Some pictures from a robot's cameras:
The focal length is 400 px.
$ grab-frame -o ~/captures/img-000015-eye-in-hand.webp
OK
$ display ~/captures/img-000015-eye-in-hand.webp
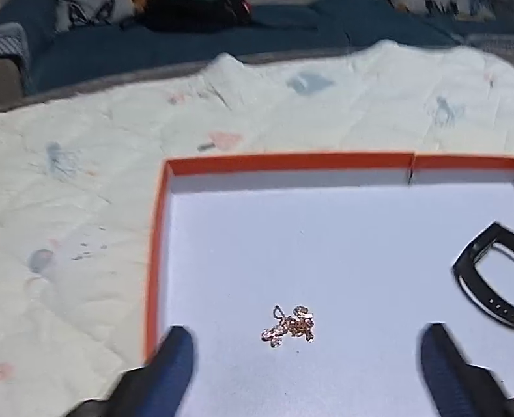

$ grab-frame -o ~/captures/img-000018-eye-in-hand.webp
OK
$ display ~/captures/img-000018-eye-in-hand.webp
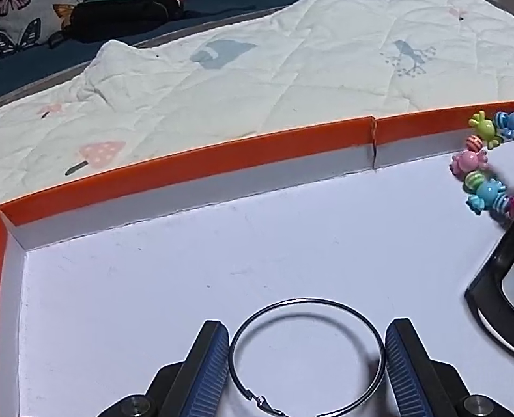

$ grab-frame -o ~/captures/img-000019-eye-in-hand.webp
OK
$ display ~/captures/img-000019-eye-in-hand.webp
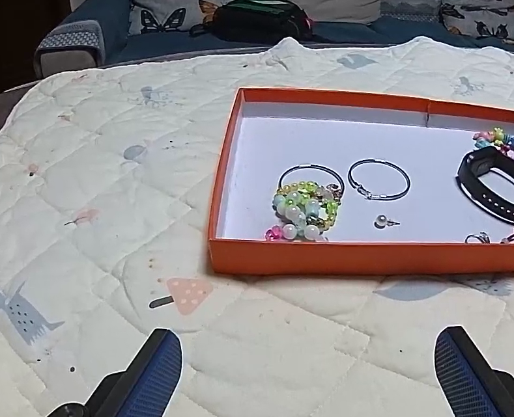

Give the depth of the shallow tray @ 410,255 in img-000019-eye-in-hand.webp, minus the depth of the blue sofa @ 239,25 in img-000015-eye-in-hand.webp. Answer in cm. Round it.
-115 cm
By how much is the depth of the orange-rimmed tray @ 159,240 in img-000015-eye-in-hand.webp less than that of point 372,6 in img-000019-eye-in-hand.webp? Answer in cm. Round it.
148 cm
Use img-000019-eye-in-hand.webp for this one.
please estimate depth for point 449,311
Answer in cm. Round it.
21 cm
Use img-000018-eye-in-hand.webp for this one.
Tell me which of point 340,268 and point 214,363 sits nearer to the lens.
point 214,363
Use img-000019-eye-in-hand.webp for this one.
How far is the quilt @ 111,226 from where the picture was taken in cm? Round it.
28 cm
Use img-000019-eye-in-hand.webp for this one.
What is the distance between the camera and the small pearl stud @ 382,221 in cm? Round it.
27 cm
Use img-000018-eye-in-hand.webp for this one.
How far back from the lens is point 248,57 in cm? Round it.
28 cm
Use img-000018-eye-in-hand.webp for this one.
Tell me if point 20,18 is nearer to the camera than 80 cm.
no
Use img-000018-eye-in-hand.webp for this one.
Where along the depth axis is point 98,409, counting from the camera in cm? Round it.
12 cm
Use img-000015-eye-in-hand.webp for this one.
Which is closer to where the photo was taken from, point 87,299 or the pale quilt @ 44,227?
point 87,299
